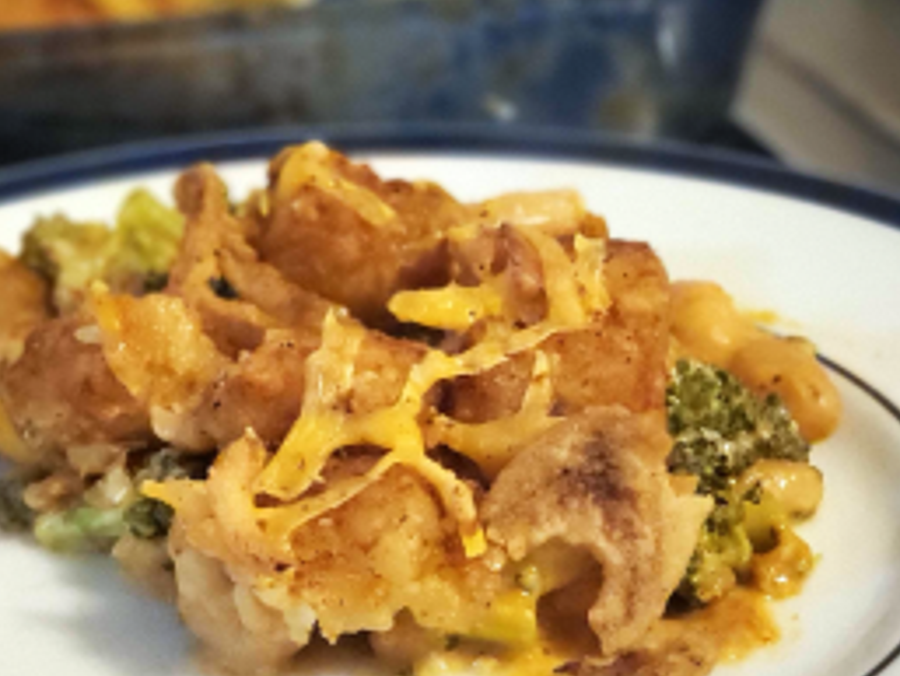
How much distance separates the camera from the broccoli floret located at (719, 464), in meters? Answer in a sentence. I'd estimate 0.354 m.
